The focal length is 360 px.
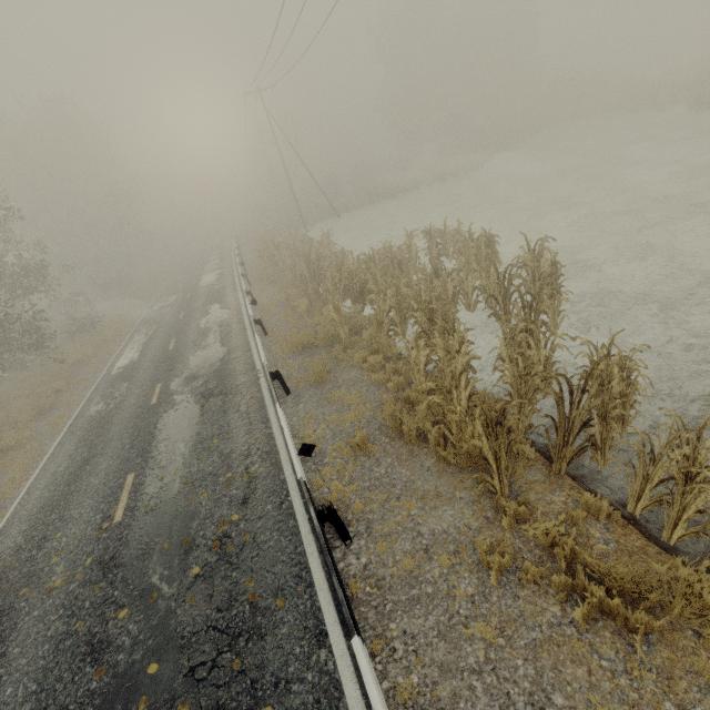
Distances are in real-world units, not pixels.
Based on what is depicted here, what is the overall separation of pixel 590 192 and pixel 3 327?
27.5m

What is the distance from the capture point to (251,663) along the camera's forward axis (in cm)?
438

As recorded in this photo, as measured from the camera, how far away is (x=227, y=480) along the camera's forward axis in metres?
7.38

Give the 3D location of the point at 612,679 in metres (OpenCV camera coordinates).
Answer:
(2.50, 3.14, 3.44)

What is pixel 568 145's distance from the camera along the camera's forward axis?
28.9m

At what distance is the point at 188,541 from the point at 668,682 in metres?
6.60

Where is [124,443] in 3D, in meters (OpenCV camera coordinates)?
(-6.58, 2.52, 10.15)

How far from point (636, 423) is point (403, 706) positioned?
5437mm

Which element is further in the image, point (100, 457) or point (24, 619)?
point (100, 457)

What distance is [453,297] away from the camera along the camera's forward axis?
416 inches

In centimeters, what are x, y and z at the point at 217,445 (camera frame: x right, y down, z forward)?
(-331, 218, 857)

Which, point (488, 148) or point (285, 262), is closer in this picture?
point (285, 262)

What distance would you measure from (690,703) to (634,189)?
18883 millimetres

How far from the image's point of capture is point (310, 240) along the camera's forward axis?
24.3m

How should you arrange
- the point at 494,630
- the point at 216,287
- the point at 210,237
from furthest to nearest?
the point at 210,237
the point at 216,287
the point at 494,630

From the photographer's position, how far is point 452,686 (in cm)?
378

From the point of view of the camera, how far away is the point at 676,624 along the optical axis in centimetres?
362

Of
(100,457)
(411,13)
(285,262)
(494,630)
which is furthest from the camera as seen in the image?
(411,13)

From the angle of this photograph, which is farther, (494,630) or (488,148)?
(488,148)

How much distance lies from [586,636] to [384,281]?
10.0 meters

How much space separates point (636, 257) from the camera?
10.8 meters

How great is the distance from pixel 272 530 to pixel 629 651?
4808mm
